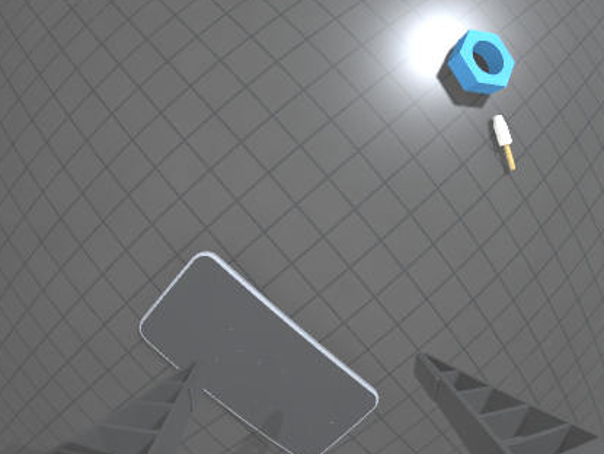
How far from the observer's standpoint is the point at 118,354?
221 mm

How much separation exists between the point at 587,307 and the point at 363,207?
219mm

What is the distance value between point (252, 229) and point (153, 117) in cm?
9.8

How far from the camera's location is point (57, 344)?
219 mm

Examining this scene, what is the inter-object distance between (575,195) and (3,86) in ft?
1.512

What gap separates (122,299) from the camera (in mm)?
219

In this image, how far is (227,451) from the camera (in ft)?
0.750

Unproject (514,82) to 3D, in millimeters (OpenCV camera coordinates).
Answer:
(157, -107, 222)

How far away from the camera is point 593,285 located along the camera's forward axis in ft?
0.769

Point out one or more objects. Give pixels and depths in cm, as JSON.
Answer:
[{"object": "phone", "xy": [256, 358], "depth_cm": 21.7}, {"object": "nut", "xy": [491, 57], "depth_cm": 21.2}, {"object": "plug", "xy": [504, 137], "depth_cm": 21.5}]

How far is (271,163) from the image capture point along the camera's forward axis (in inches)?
8.60

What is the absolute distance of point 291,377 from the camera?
0.717 feet

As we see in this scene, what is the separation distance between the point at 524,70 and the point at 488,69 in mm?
35

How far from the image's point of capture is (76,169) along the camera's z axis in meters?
0.213

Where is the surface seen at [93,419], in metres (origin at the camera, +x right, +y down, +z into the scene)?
(-0.162, 0.152, 0.223)
